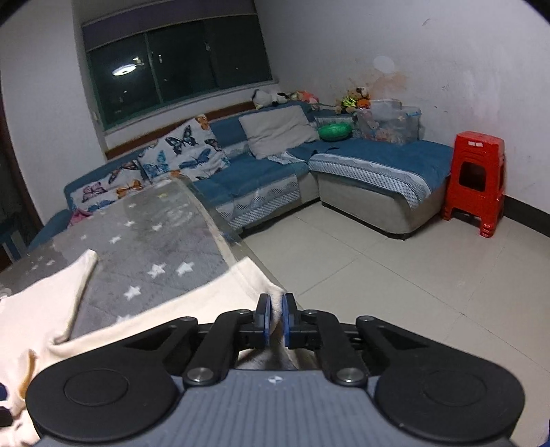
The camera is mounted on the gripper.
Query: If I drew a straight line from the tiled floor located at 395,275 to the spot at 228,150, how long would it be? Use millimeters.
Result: 1587 mm
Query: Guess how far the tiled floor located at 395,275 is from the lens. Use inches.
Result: 41.8 in
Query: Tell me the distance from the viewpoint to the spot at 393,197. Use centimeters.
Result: 115.3 cm
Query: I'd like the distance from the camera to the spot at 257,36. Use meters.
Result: 2.408 m
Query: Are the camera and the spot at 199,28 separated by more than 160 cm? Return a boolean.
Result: True
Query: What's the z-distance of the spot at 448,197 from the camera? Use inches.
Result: 48.1 in
